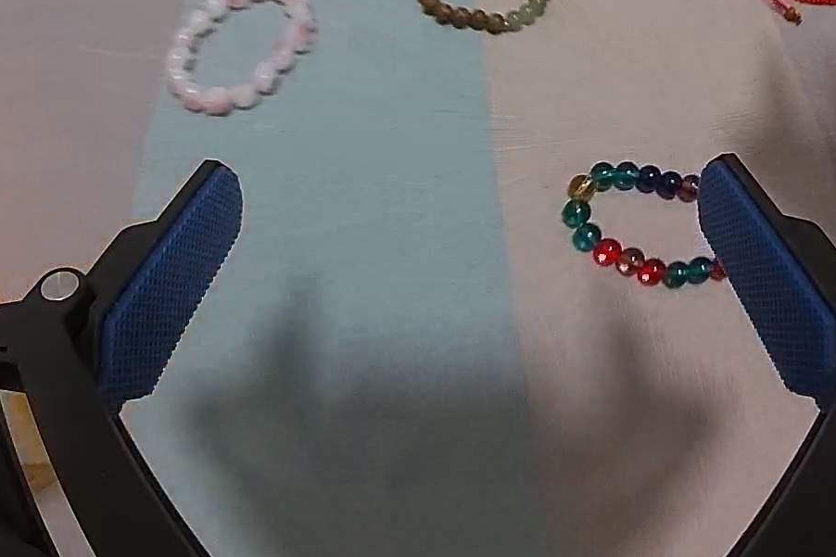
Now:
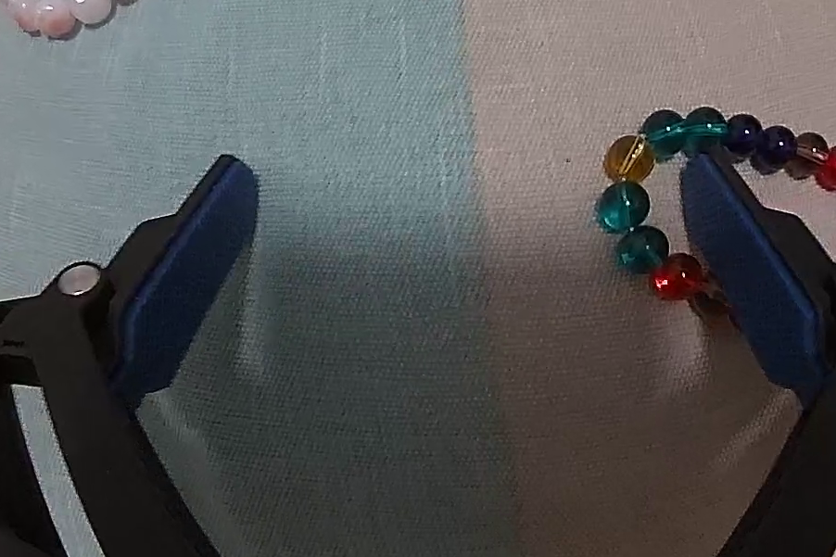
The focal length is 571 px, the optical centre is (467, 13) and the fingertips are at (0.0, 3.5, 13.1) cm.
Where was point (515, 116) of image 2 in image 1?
[519, 162]
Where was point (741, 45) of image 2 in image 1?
[654, 123]
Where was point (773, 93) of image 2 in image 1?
[672, 150]
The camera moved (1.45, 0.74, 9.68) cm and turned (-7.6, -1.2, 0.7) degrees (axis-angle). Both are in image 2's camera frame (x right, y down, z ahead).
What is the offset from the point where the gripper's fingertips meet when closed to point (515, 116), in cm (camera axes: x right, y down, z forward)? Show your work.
In image 1: (519, 162)
Lens distortion: too large to triangulate
Estimated depth ~ 11.9 cm
Right of the camera = (x - centre x) * depth / focal length = (515 - 467) * 11.9 / 571 = 1.0 cm
Down from the camera = (y - centre y) * depth / focal length = (116 - 13) * 11.9 / 571 = 2.1 cm
Offset = (right, down, depth) - fingertips = (1.0, 2.1, 11.9) - (0.0, 3.5, 13.1) = (1.0, -1.4, -1.2) cm
Between the fingers? maybe
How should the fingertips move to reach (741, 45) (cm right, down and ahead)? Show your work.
In image 1: (654, 123)
Lens distortion: too large to triangulate
Estimated depth ~ 12.7 cm
Right of the camera ~ 6.6 cm
Down from the camera ~ 0.8 cm
Offset = (right, down, depth) - fingertips = (6.6, 0.8, 12.7) - (0.0, 3.5, 13.1) = (6.6, -2.7, -0.4) cm
Between the fingers? no
